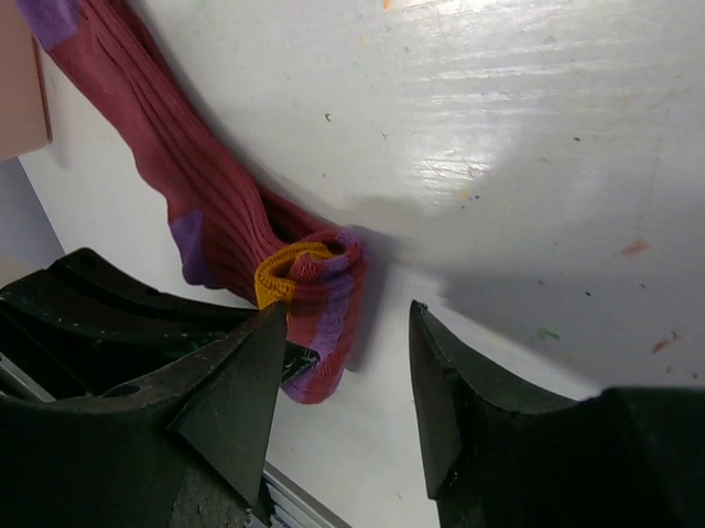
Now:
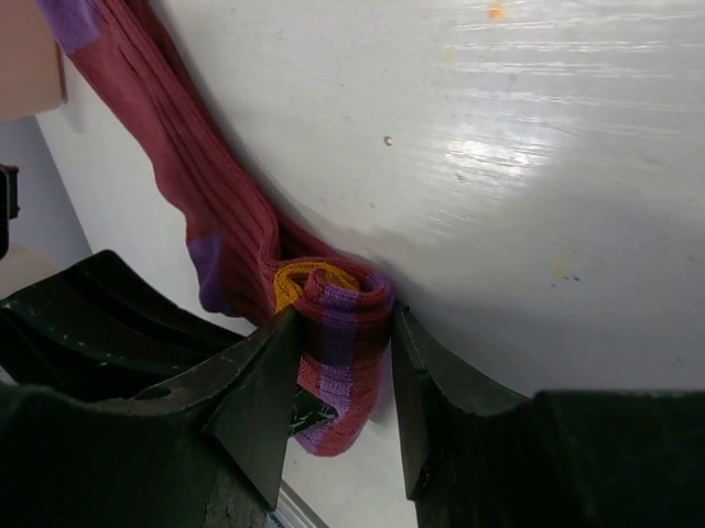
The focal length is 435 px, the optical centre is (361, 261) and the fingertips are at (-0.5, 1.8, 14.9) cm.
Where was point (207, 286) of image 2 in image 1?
[189, 261]
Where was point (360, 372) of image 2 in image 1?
[344, 321]
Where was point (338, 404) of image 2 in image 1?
[322, 349]
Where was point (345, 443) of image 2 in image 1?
[330, 385]
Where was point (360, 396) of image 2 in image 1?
[343, 338]
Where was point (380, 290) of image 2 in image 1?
[353, 247]
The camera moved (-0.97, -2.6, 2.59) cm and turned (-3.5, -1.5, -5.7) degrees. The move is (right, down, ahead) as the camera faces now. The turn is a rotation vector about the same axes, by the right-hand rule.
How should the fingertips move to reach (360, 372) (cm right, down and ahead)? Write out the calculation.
Match in image 1: (344, 321)
Lens distortion: small
Without the rotation = (344, 321) rotated by (3.5, 1.5, 5.7) degrees = (351, 293)
Shift in y = 293 − 372 = -79 px
Pixels from centre = 293 − 261 = 32 px
Depth = (focal length × move down − pixels from centre × move ahead) / shift = (435 × (-2.6) − 32 × 2.59) / (-79) = (-1131 − 82.88) / (-79) = -1213.88 / (-79) = 15.4 cm
Right of the camera = (x − centre x) × depth / focal length = (360 − 361) × 15.4 / 435 = 0.0 cm
Down from the camera = (y − centre y) × depth / focal length = (372 − 261) × 15.4 / 435 = 3.9 cm
From the fingertips = (right, down, depth) − fingertips = (0.0, 3.9, 15.4) − (-0.5, 1.8, 14.9) = (0.5, 2.1, 0.5) cm
Between the fingers? maybe
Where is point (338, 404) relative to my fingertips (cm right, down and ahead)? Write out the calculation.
Match in image 1: (322, 349)
Lens distortion: small
Without the rotation = (322, 349) rotated by (3.5, 1.5, 5.7) degrees = (327, 318)
Shift in y = 318 − 404 = -86 px
Pixels from centre = 318 − 261 = 57 px
Depth = (focal length × move down − pixels from centre × move ahead) / shift = (435 × (-2.6) − 57 × 2.59) / (-86) = (-1131 − 147.63) / (-86) = -1278.63 / (-86) = 14.9 cm
Right of the camera = (x − centre x) × depth / focal length = (338 − 361) × 14.9 / 435 = -0.8 cm
Down from the camera = (y − centre y) × depth / focal length = (404 − 261) × 14.9 / 435 = 4.9 cm
From the fingertips = (right, down, depth) − fingertips = (-0.8, 4.9, 14.9) − (-0.5, 1.8, 14.9) = (-0.3, 3.1, 0.0) cm
Between the fingers? no
